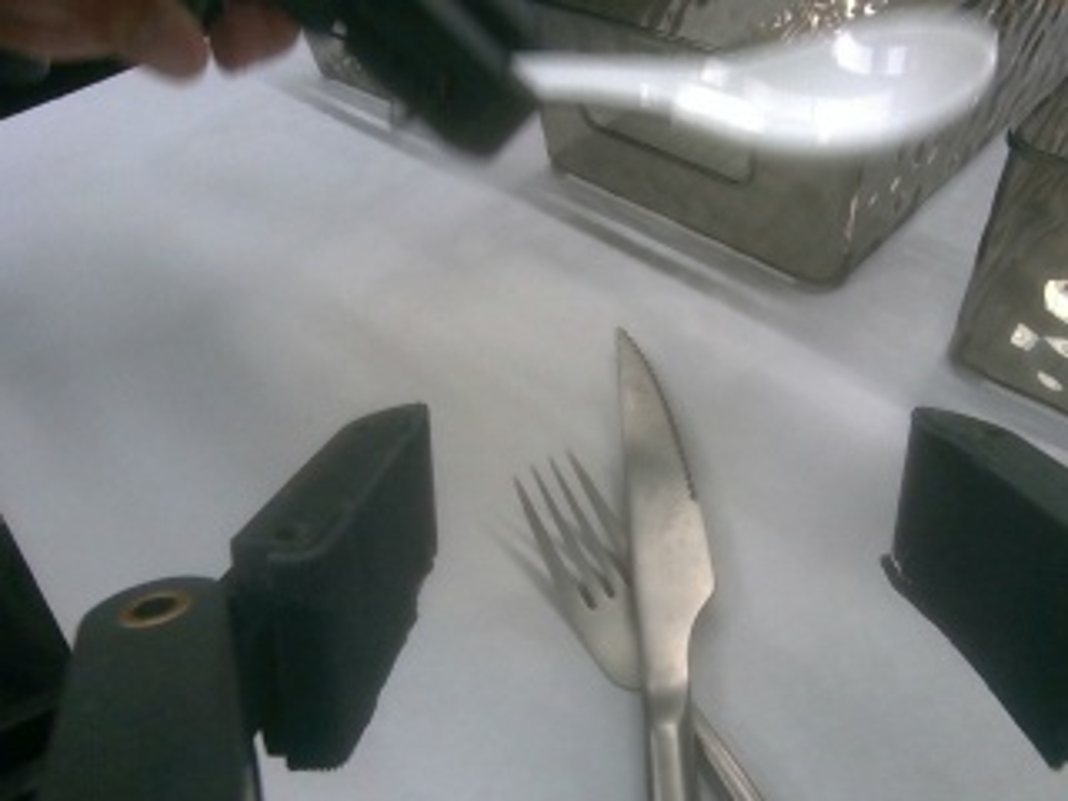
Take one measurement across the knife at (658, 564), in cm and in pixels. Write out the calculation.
Real span ≈ 1.9 cm
Edges: (631, 567), (708, 561)
Span in the image = sqrt((708 - 631)^2 + (567 - 561)^2) = 77 px
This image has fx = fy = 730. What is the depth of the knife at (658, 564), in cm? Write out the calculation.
Depth = focal length * real span / span in the image = 730 * 1.9 / 77 = 18.0 cm
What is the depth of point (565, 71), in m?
0.165
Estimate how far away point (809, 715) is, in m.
0.168
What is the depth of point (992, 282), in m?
0.199
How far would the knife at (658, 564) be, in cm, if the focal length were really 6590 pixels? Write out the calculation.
Depth = focal length * real span / span in the image = 6590 * 1.9 / 77 = 162.6 cm
